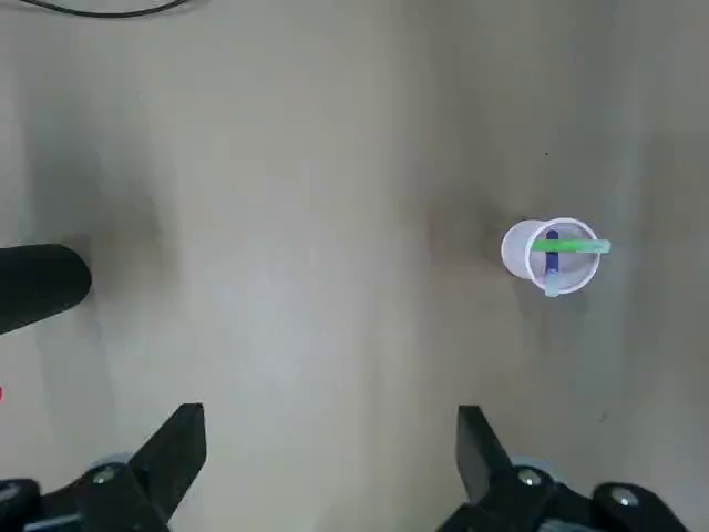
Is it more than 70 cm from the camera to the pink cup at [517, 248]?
No
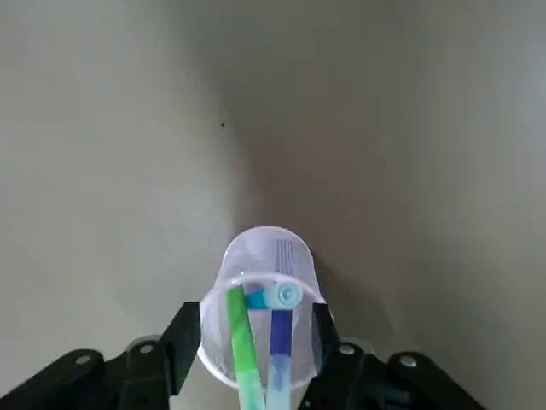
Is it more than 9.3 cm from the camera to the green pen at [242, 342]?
Yes
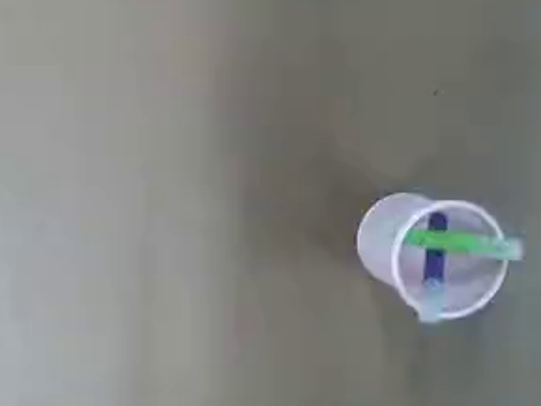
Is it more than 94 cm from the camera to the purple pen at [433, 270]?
No
